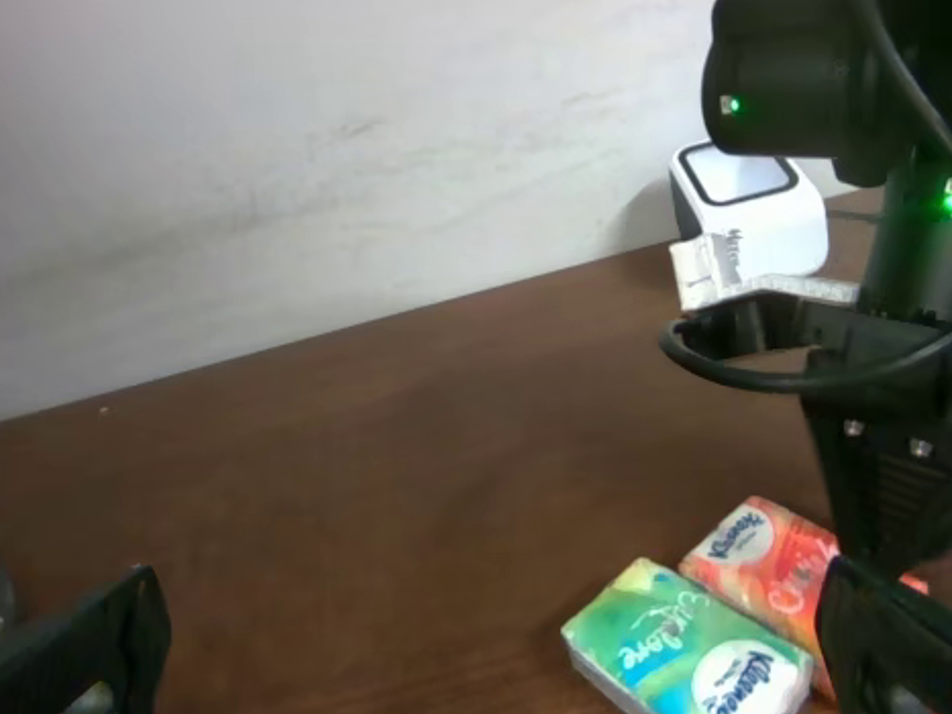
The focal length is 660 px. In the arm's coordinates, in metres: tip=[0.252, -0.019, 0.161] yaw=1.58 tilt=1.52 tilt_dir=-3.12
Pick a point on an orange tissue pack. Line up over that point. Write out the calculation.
Orange tissue pack: pixel (761, 562)
Going straight down, the gripper lands: below the image
Gap right in the image ≈ 0.074 m
Gap up in the image ≈ 0.124 m
Image right, in the arm's axes = (cos(yaw), sin(yaw)) = (cos(1.58), sin(1.58)) = (-0.009, 1.000)
Image up, in the arm's axes = (-sin(yaw), cos(yaw)) = (-1.000, -0.009)
Move = gap right × image right + gap up × image up = 0.074 × (-0.009, 1.000) + 0.124 × (-1.000, -0.009) = (-0.125, 0.073) m
Goal = tip + move = (0.252, -0.019) + (-0.125, 0.073) = (0.127, 0.054) m
Distance to move = √((-0.125)² + 0.073²) = 0.145 m
Lined up already (within 0.02 m)? 0.145 ≥ 0.02, so no
